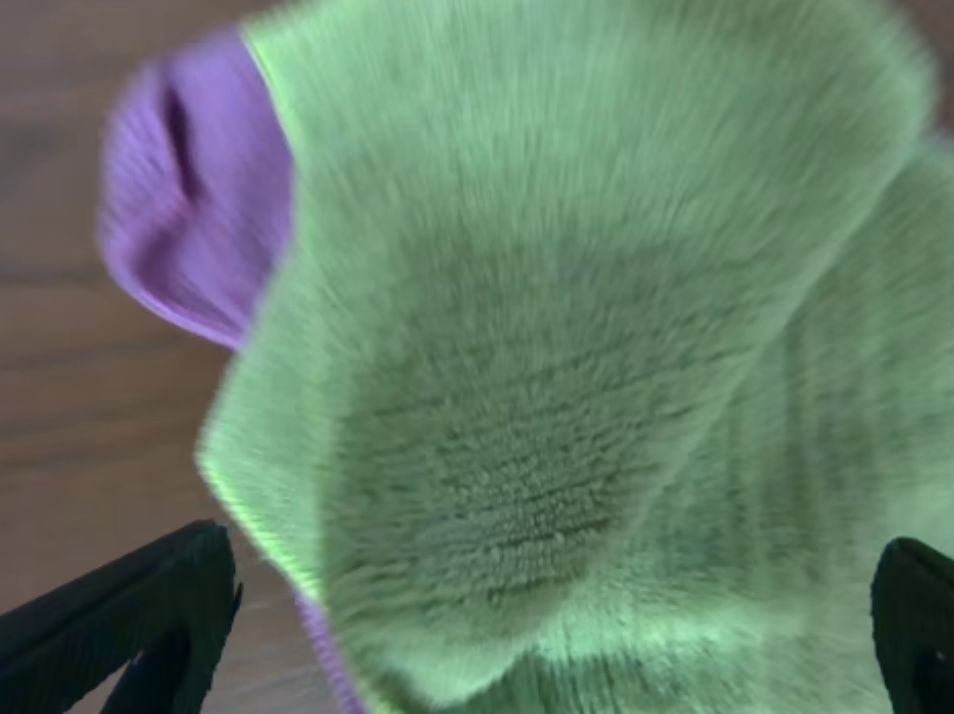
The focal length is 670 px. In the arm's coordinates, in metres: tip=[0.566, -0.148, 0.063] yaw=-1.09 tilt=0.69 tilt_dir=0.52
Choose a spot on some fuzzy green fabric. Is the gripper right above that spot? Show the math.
Fuzzy green fabric: pixel (568, 440)
Where the gripper would land: (556, 566)
Gap right in the image: about 0.002 m
Gap up in the image: about 0.026 m
Image right, in the arm's axes = (cos(yaw), sin(yaw)) = (cos(-1.09), sin(-1.09)) = (0.462, -0.887)
Image up, in the arm's axes = (-sin(yaw), cos(yaw)) = (0.887, 0.462)
Move = gap right * image right + gap up * image up = 0.002 * (0.462, -0.887) + 0.026 * (0.887, 0.462) = (0.024, 0.010) m
Goal = tip + move = (0.566, -0.148) + (0.024, 0.010) = (0.590, -0.138) m
Length of the move = sqrt(0.024^2 + 0.010^2) = 0.026 m
Lined up (within 0.02 m)? 0.026 >= 0.02, so no
